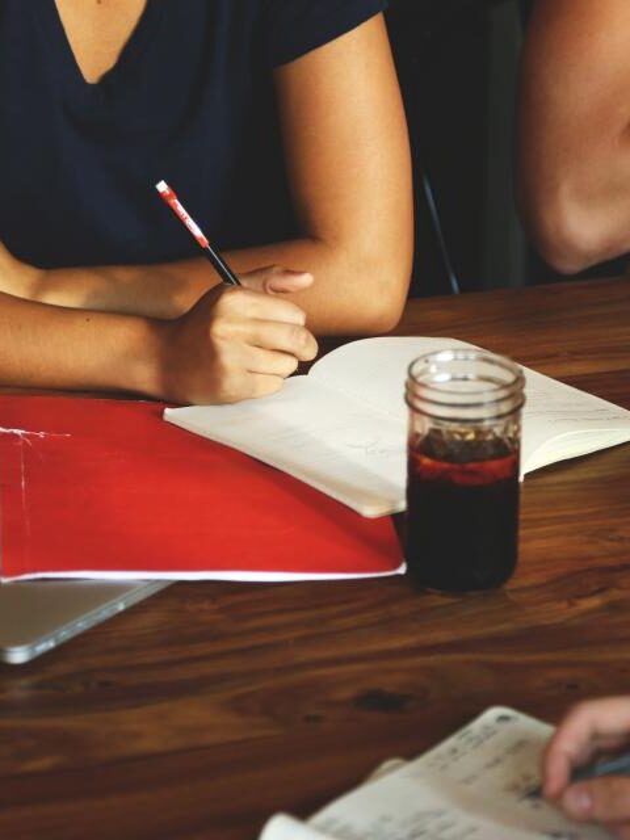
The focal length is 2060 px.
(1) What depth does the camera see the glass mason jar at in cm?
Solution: 120
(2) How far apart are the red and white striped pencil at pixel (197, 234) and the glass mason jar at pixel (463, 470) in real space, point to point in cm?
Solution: 40
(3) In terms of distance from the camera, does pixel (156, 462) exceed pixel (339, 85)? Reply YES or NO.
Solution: NO
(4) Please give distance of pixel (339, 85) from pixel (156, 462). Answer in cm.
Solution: 44
